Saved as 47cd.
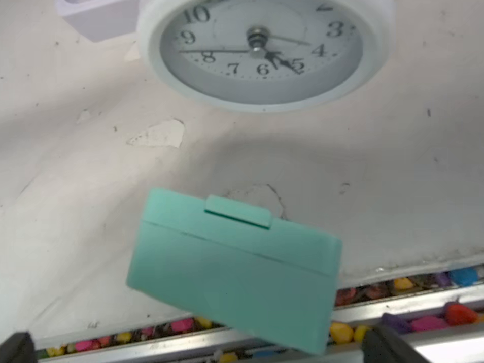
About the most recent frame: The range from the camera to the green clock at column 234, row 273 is 10.9 cm.
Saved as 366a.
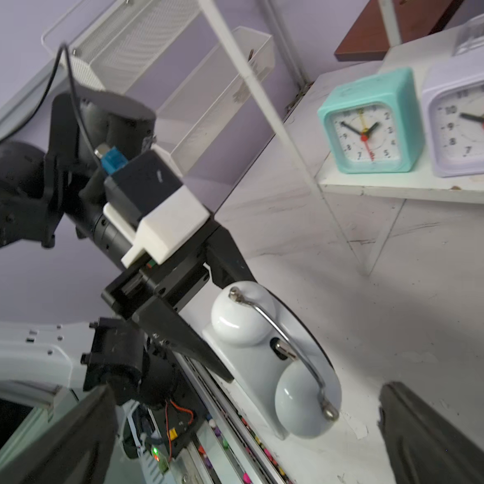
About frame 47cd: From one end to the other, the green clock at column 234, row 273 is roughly 6.5 cm.
